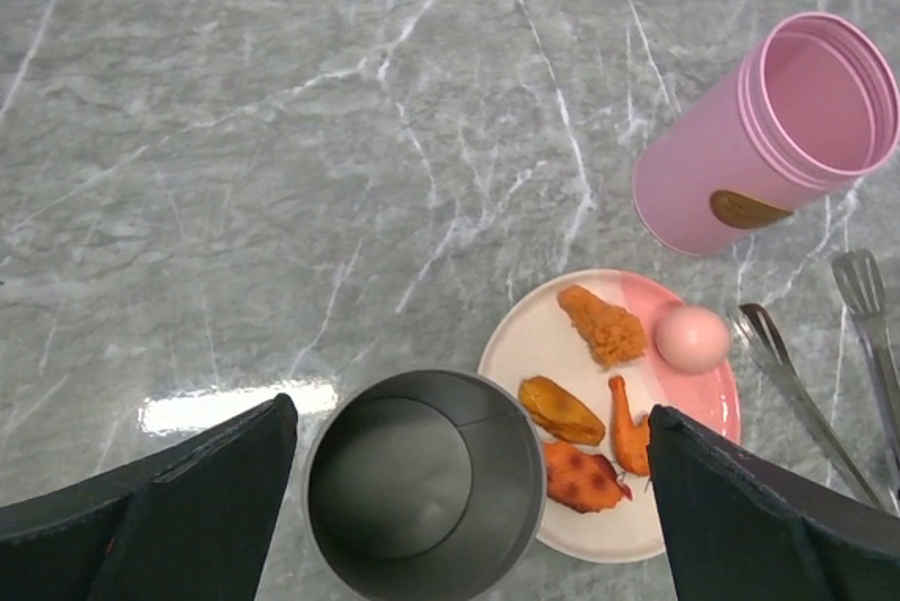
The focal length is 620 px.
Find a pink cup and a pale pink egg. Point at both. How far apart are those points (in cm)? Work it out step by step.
Pink cup: pixel (803, 119), depth ≈ 43.7 cm
Pale pink egg: pixel (691, 335), depth ≈ 43.4 cm
Difference across the image ≈ 17.5 cm
Depth difference = 43.7 - 43.4 = 0.3 cm
Total distance = √(difference across the image² + depth difference²) = √(17.5² + 0.3²) = 17.5 cm
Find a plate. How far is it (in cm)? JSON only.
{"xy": [536, 343], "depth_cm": 44.4}
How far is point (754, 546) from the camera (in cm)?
8.9
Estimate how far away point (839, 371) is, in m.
0.521
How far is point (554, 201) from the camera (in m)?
0.478
